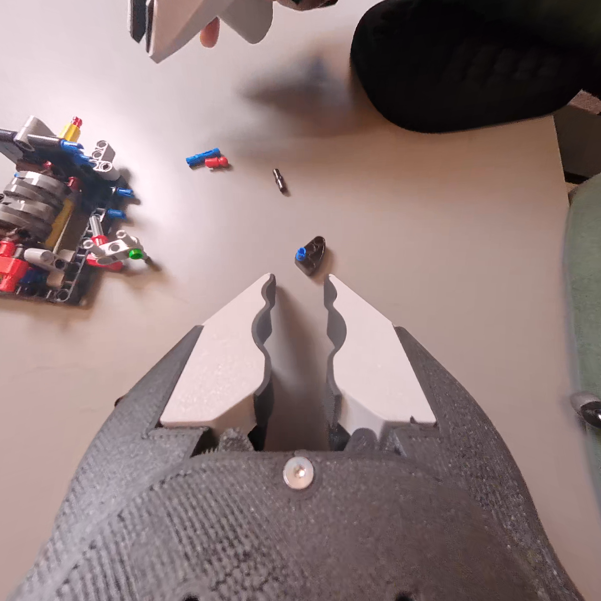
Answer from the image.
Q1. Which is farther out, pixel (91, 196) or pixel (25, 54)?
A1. pixel (25, 54)

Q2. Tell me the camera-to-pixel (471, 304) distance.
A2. 0.163 metres

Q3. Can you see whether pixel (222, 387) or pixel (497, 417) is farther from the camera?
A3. pixel (497, 417)

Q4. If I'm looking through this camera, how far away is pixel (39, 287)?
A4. 0.140 metres

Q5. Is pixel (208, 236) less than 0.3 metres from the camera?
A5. yes

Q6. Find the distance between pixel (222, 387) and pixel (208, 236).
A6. 0.120 metres

